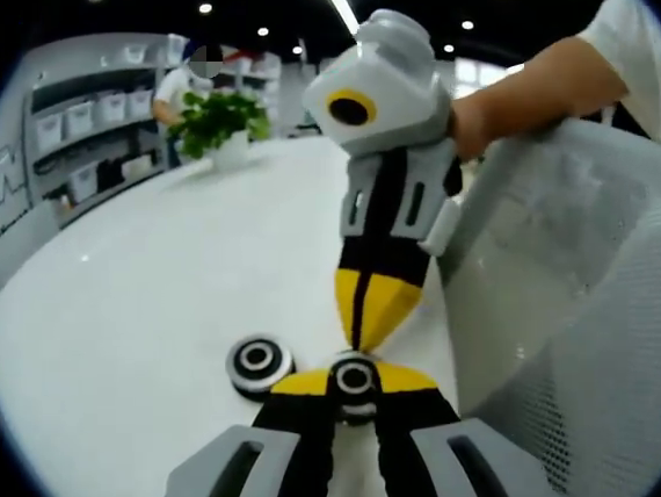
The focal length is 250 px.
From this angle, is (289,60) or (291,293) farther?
(289,60)

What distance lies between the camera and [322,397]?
3.18 inches

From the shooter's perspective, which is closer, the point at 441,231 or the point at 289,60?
the point at 441,231

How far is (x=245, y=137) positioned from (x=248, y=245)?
615 mm

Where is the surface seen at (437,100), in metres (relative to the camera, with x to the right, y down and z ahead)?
(0.058, -0.082, 0.109)

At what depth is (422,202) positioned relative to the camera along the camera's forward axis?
12.5 cm

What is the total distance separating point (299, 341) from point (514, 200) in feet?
0.718

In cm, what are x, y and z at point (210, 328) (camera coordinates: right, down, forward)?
(-10.0, 6.5, 17.9)

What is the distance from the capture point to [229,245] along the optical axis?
0.301 m

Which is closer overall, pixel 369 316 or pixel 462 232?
pixel 369 316

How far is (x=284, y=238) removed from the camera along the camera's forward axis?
0.307 metres

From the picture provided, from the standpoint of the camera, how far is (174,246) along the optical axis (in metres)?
0.308

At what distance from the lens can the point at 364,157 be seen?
0.547 feet

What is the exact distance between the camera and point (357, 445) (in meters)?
0.100

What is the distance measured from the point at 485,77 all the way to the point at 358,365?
5.707 metres

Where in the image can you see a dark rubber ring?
(353,377)

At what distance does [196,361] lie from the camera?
5.87 inches

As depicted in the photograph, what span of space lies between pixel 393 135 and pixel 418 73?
41mm
